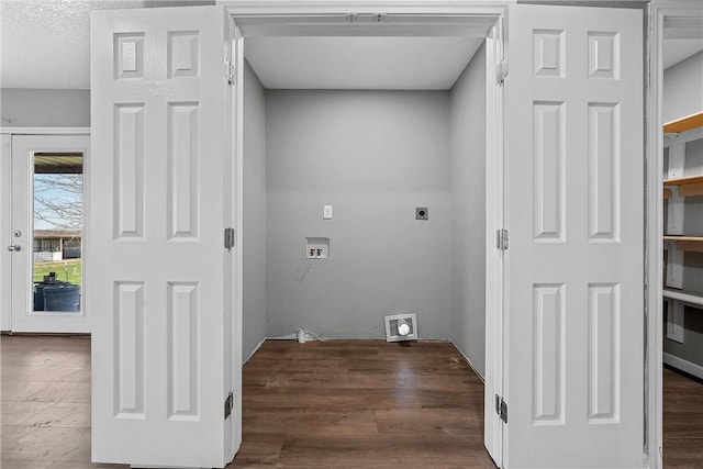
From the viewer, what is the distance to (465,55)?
3.31 m

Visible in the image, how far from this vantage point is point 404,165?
161 inches

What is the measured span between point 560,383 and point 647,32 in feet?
5.27

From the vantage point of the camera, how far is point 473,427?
7.32 ft

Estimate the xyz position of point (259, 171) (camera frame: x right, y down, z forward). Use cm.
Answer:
(-89, -60, 386)

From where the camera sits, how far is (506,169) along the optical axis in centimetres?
175

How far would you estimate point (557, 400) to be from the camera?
1.75m

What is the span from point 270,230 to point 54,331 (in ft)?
8.36

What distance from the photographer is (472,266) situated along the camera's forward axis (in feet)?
11.0

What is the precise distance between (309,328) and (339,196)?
1.40 metres

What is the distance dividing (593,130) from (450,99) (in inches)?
96.9

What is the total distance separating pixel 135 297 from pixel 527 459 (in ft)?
6.12

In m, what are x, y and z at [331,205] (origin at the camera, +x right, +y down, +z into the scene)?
(-0.21, -0.29, 4.09)

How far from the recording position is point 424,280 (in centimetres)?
409

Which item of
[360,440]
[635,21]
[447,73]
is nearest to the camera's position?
[635,21]

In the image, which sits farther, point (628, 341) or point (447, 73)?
point (447, 73)

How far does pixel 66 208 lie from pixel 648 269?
5.01 m

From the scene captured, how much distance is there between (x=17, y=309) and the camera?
166 inches

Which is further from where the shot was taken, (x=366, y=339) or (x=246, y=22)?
(x=366, y=339)

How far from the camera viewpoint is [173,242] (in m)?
1.77

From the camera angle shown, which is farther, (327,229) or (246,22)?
(327,229)

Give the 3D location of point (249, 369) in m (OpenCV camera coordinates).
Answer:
(-0.82, 1.09, 3.21)

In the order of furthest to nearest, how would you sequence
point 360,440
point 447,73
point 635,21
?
point 447,73 > point 360,440 > point 635,21
